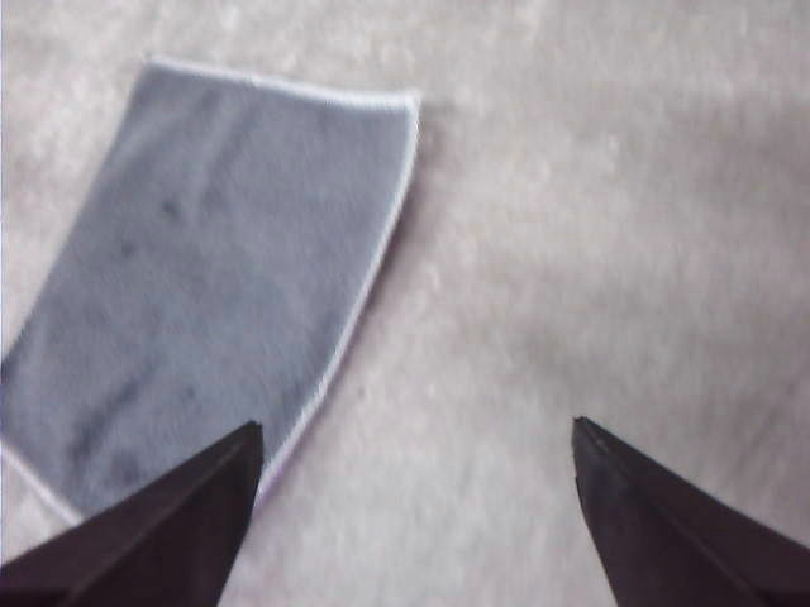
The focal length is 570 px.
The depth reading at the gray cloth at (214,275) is 0.295 metres.
